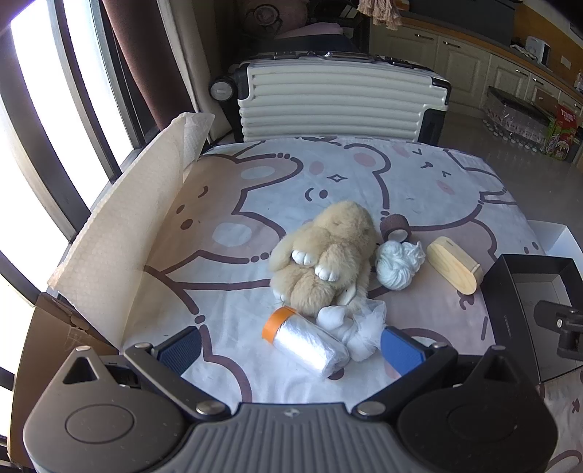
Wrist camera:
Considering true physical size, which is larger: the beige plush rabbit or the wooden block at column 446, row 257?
The beige plush rabbit

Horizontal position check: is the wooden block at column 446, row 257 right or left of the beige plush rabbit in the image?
Right

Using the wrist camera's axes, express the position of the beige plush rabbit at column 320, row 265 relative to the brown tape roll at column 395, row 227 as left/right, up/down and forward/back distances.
11.2 cm to the left / 5.2 cm down / 5.5 cm back

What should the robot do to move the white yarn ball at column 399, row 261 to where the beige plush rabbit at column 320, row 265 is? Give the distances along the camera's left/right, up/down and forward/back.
10.3 cm to the left / 0.4 cm down / 2.1 cm back

